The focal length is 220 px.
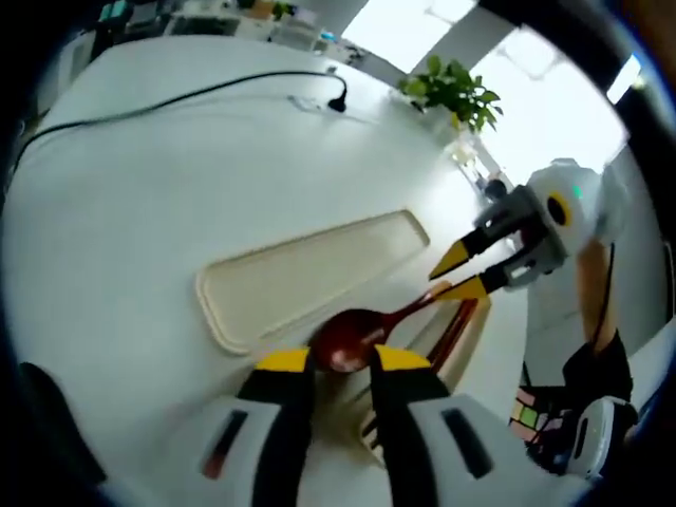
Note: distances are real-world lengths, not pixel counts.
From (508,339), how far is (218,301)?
0.410m

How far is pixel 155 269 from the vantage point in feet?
0.307

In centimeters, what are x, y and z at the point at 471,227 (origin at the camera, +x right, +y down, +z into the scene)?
(26.6, -4.7, 40.8)

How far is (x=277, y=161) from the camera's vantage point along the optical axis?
194 millimetres

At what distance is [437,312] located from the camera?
0.205 meters

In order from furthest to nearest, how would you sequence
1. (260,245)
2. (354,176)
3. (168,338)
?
1. (354,176)
2. (260,245)
3. (168,338)

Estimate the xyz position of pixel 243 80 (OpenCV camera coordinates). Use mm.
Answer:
(-126, -210, 193)

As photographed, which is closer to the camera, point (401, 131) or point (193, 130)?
point (193, 130)

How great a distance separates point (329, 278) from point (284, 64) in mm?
555

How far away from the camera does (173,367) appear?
7.6 cm

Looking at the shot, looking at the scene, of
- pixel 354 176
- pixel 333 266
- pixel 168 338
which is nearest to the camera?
pixel 168 338

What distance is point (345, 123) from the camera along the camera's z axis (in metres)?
0.333

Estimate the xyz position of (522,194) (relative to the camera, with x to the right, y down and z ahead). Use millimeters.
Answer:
(164, -51, 151)

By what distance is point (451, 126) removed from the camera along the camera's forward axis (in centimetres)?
68.4

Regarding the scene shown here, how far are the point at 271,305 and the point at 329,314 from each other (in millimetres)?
39

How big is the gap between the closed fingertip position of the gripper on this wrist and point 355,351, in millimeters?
18

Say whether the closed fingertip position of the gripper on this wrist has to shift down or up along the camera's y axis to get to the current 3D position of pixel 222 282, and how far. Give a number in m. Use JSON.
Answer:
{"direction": "up", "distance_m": 0.031}

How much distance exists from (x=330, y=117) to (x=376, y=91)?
578 millimetres

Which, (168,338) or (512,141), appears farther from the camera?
(512,141)

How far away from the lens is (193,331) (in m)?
0.092

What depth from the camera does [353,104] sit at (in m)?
0.420

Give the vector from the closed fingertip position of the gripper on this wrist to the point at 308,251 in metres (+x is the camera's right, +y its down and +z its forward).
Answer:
(-0.024, -0.049, 0.037)

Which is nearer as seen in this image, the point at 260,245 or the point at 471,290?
the point at 260,245

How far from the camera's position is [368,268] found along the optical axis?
185 mm

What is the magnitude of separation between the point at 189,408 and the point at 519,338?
0.502 metres

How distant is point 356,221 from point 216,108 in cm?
21.5

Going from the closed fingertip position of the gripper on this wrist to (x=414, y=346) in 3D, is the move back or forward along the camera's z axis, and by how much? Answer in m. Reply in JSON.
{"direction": "forward", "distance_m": 0.042}
